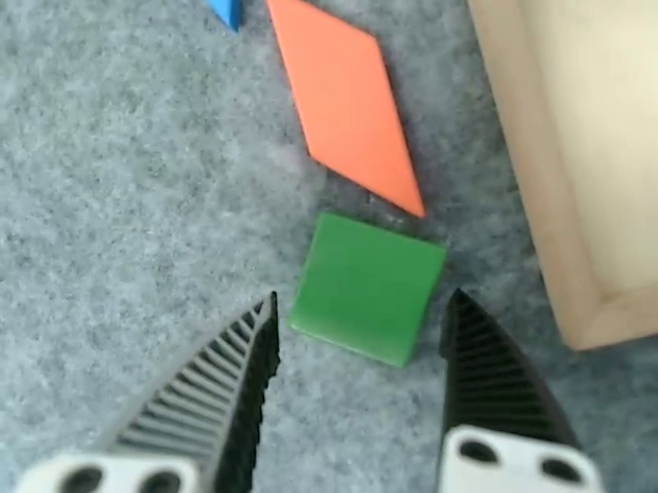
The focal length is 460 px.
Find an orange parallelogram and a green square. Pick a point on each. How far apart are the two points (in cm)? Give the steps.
Orange parallelogram: at (343, 97), depth ≈ 12.3 cm
Green square: at (368, 289), depth ≈ 12.6 cm
Difference in the image plane ≈ 5.2 cm
Depth difference = 12.6 − 12.3 = 0.3 cm
Straight-line distance = √(difference in the image plane² + depth difference²) = √(5.2² + 0.3²) = 5.2 cm
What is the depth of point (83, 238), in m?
0.151
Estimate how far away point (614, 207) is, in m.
0.120
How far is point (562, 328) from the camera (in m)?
0.121
